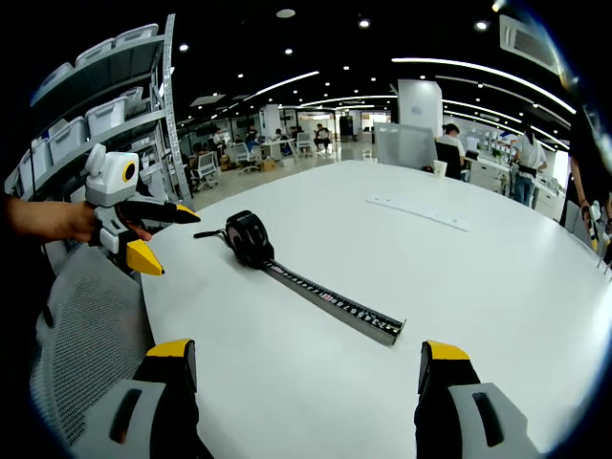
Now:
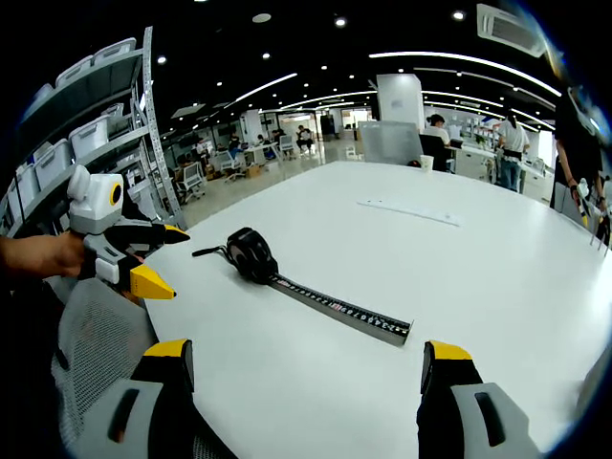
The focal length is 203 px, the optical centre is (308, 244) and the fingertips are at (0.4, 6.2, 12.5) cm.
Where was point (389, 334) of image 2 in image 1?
[379, 331]
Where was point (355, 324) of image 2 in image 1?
[344, 318]
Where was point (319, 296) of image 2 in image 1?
[311, 285]
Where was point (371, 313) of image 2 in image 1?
[362, 307]
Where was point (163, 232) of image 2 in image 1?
[173, 212]
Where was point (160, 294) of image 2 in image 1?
[150, 269]
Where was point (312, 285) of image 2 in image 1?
[305, 274]
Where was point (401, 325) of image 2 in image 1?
[393, 324]
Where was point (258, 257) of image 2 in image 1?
[254, 240]
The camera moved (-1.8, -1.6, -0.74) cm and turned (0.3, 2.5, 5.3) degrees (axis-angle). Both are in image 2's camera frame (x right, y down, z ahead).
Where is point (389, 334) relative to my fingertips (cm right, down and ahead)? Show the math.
Same point in image 1: (379, 331)
Lens distortion: too large to triangulate
Depth by eye: about 20.6 cm
Right of the camera: about 9.4 cm
Down from the camera: about 10.5 cm
Offset = (right, down, depth) - fingertips = (9.4, 10.5, 20.6) - (0.4, 6.2, 12.5) = (9.0, 4.3, 8.1) cm
Would closing now pinch that exact spot? no
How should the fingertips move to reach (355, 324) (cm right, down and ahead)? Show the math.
Same point in image 1: (344, 318)
Lens distortion: too large to triangulate
Depth by eye: about 23.2 cm
Right of the camera: about 5.8 cm
Down from the camera: about 9.9 cm
Offset = (right, down, depth) - fingertips = (5.8, 9.9, 23.2) - (0.4, 6.2, 12.5) = (5.4, 3.7, 10.7) cm
Would closing now pinch that exact spot? no
